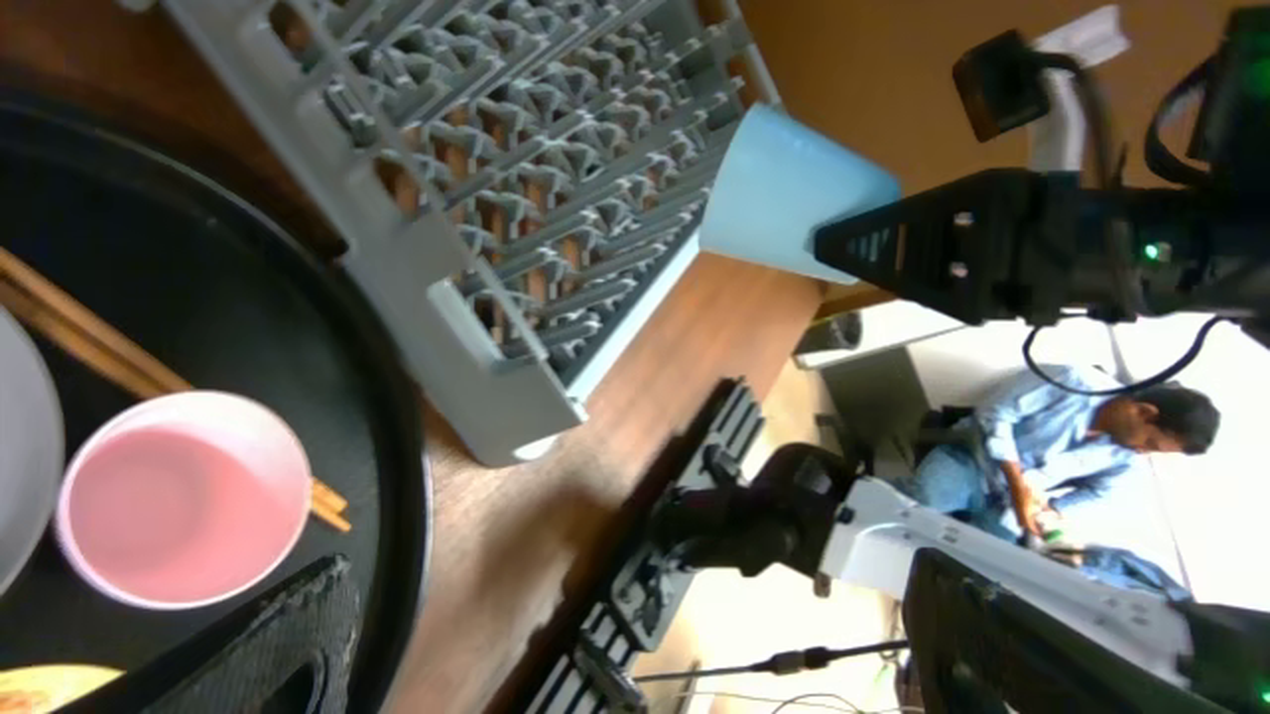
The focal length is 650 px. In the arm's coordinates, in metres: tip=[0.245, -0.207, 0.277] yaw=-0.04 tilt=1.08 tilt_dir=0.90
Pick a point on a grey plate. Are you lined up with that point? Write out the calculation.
Grey plate: pixel (32, 457)
Where the gripper would land if lowered vertically: (200, 580)
Gap right in the picture ≈ -0.050 m
Gap up in the picture ≈ 0.046 m
Picture right, in the arm's axes = (cos(yaw), sin(yaw)) = (cos(-0.04), sin(-0.04)) = (0.999, -0.040)
Picture up, in the arm's axes = (-sin(yaw), cos(yaw)) = (0.040, 0.999)
Move = gap right × picture right + gap up × picture up = -0.050 × (0.999, -0.040) + 0.046 × (0.040, 0.999) = (-0.048, 0.048) m
New position = tip + move = (0.245, -0.207) + (-0.048, 0.048) = (0.197, -0.159) m
Distance to move = √((-0.048)² + 0.048²) = 0.068 m
Lined up (within 0.02 m)? 0.068 ≥ 0.02, so no
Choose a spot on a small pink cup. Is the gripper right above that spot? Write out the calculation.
Small pink cup: pixel (183, 504)
Where the gripper would land if lowered vertically: (200, 580)
Gap right in the picture ≈ 0.004 m
Gap up in the picture ≈ 0.031 m
Picture right, in the arm's axes = (cos(yaw), sin(yaw)) = (cos(-0.04), sin(-0.04)) = (0.999, -0.040)
Picture up, in the arm's axes = (-sin(yaw), cos(yaw)) = (0.040, 0.999)
Move = gap right × picture right + gap up × picture up = 0.004 × (0.999, -0.040) + 0.031 × (0.040, 0.999) = (0.005, 0.031) m
New position = tip + move = (0.245, -0.207) + (0.005, 0.031) = (0.250, -0.176) m
Distance to move = √(0.005² + 0.031²) = 0.031 m
Lined up (within 0.02 m)? 0.031 ≥ 0.02, so no
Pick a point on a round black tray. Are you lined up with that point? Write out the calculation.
Round black tray: pixel (133, 231)
Where the gripper would land if lowered vertically: (200, 580)
Gap right in the picture ≈ -0.039 m
Gap up in the picture ≈ 0.158 m
Picture right, in the arm's axes = (cos(yaw), sin(yaw)) = (cos(-0.04), sin(-0.04)) = (0.999, -0.040)
Picture up, in the arm's axes = (-sin(yaw), cos(yaw)) = (0.040, 0.999)
Move = gap right × picture right + gap up × picture up = -0.039 × (0.999, -0.040) + 0.158 × (0.040, 0.999) = (-0.033, 0.159) m
New position = tip + move = (0.245, -0.207) + (-0.033, 0.159) = (0.212, -0.048) m
Distance to move = √((-0.033)² + 0.159²) = 0.162 m
Lined up (within 0.02 m)? 0.162 ≥ 0.02, so no
